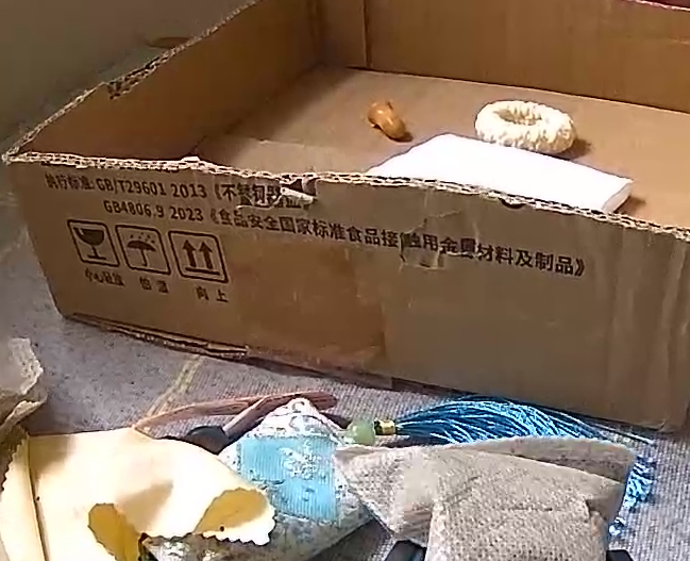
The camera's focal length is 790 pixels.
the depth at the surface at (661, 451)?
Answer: Estimated at 23.2 centimetres.
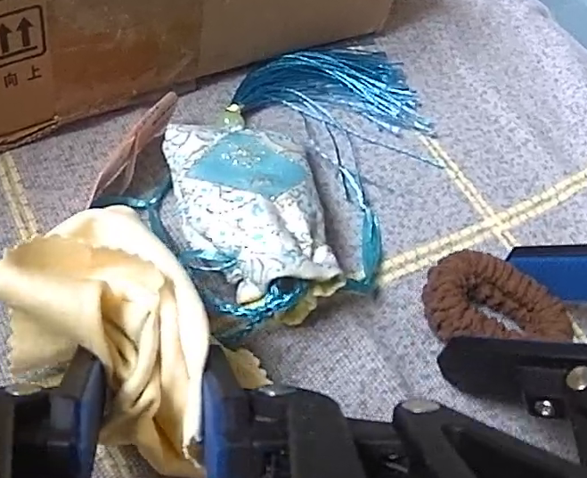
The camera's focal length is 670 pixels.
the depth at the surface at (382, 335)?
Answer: Estimated at 19.9 centimetres.
